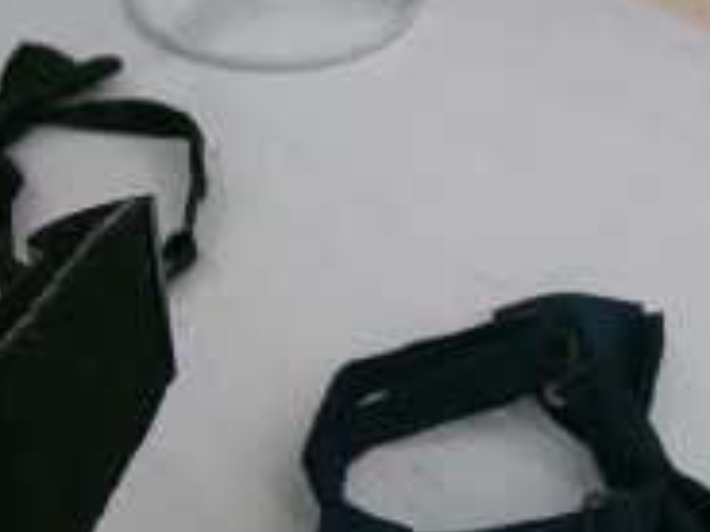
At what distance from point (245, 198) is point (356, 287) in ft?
0.185

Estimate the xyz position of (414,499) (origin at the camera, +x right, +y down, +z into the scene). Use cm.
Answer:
(1.6, 5.9, 21.9)

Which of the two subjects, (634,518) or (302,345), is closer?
(634,518)

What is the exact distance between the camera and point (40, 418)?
0.074m

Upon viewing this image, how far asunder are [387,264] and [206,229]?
62 mm

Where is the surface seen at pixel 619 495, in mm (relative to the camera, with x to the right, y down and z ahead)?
(59, 51, 187)

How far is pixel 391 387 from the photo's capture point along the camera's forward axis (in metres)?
0.225

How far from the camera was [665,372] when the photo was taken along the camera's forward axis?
9.68 inches

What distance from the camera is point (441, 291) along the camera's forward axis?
0.267m

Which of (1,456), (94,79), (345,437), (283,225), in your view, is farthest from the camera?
(94,79)

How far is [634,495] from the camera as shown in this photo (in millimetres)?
189

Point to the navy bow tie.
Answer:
(565,503)

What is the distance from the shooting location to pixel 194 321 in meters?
0.259

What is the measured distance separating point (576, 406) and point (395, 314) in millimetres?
65

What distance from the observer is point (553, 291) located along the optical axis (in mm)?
267

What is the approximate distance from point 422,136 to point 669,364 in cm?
12.8

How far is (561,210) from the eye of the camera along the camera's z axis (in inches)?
11.55

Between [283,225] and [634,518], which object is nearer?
[634,518]
